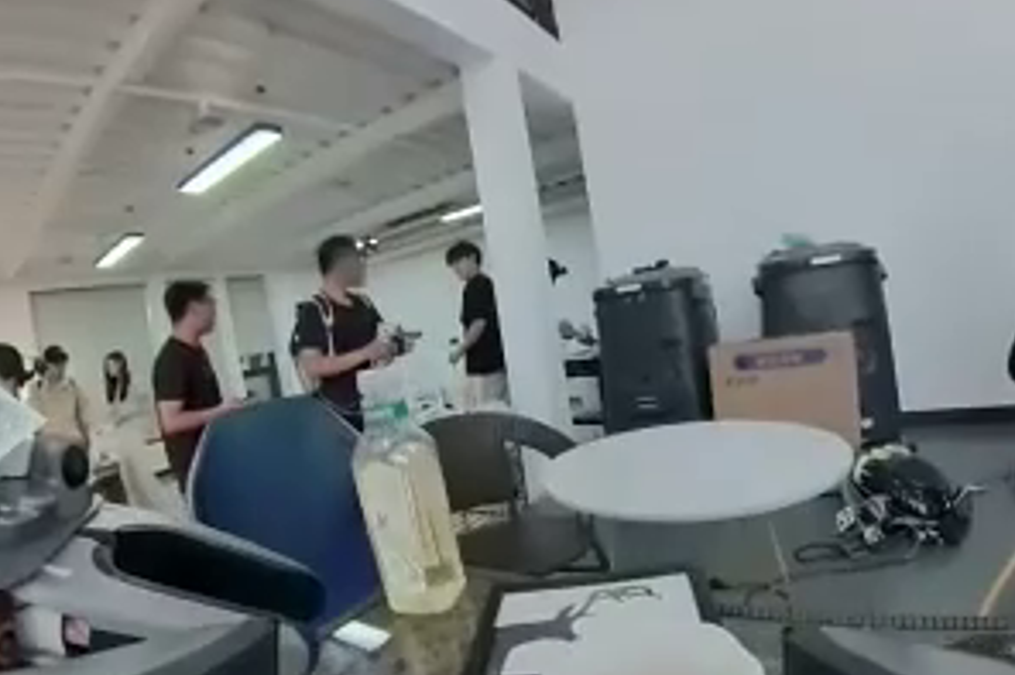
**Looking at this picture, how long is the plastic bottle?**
Along its longest axis, the plastic bottle measures 231 mm.

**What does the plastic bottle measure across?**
From the image, the width of the plastic bottle is estimated at 82 mm.

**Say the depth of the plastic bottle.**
The depth of the plastic bottle is 467 mm.

